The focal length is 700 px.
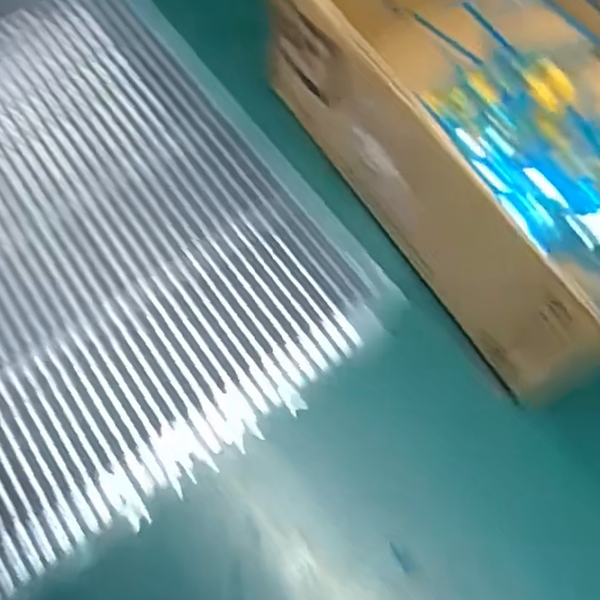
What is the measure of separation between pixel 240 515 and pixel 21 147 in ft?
0.704

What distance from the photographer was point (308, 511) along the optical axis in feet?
1.008

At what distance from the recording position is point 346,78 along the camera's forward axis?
0.921 feet

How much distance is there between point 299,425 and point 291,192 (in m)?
0.114

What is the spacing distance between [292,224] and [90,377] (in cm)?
11.9

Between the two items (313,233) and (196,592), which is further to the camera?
(313,233)

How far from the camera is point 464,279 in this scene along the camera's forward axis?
0.982ft

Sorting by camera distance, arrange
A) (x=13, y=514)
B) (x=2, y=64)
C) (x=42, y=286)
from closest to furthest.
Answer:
(x=13, y=514), (x=42, y=286), (x=2, y=64)

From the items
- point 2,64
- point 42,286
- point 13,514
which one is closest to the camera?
point 13,514

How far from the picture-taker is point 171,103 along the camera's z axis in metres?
0.367

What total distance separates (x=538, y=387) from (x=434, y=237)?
0.245 ft

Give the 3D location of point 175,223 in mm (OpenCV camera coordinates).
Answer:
(-61, -37, 341)

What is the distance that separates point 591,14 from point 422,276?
0.153 metres

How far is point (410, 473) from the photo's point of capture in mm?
309

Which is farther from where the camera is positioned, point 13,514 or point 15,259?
point 15,259

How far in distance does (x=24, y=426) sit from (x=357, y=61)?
20.6cm

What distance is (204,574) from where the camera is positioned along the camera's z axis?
304mm

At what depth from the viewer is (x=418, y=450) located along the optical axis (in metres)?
0.310

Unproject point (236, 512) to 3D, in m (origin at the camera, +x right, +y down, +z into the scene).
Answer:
(-0.028, 0.090, 0.306)

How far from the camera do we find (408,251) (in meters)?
0.327

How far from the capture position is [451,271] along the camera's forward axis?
305 mm

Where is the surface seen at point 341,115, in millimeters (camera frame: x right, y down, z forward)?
(18, -80, 306)

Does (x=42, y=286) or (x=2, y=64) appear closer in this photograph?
(x=42, y=286)
